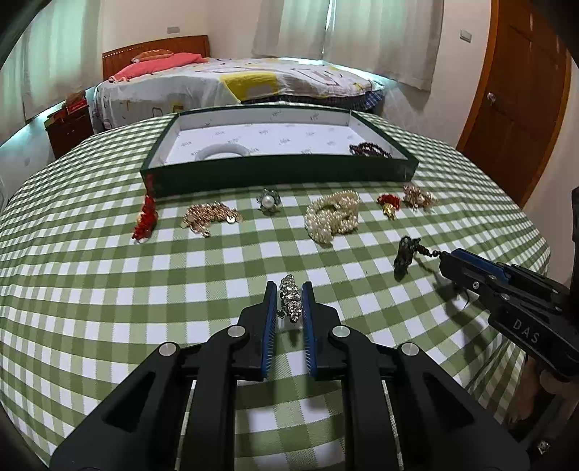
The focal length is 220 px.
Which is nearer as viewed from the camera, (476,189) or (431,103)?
(476,189)

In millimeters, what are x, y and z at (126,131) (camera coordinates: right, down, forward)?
(-342, -213, 336)

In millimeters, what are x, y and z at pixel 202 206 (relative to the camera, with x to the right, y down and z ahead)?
(-79, -25, 191)

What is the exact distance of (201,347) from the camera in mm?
70

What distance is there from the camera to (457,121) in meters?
1.152

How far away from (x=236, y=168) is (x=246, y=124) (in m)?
0.203

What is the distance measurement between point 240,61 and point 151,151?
158.9 centimetres

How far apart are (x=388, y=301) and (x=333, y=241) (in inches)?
2.60

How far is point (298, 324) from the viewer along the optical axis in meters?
0.128

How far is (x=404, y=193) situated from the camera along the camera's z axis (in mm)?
251

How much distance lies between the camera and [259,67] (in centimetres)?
79.3

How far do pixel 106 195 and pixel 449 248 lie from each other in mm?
393

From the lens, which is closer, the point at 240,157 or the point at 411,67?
the point at 240,157

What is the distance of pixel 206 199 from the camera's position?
20.4 centimetres

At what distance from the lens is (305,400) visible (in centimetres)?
9.5

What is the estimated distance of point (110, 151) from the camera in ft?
0.918

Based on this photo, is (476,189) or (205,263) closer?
(205,263)

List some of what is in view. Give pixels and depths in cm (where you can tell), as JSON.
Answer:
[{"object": "red-and-gold ornament", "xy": [389, 205], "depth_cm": 21.8}, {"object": "pearl flower brooch", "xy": [268, 201], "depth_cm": 19.2}, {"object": "shallow dark green box", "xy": [279, 174], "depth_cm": 22.0}, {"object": "dark red bead bracelet", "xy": [369, 149]}, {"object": "green-and-white checked tablecloth", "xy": [109, 290], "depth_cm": 12.3}, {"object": "white bangle", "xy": [223, 150]}]
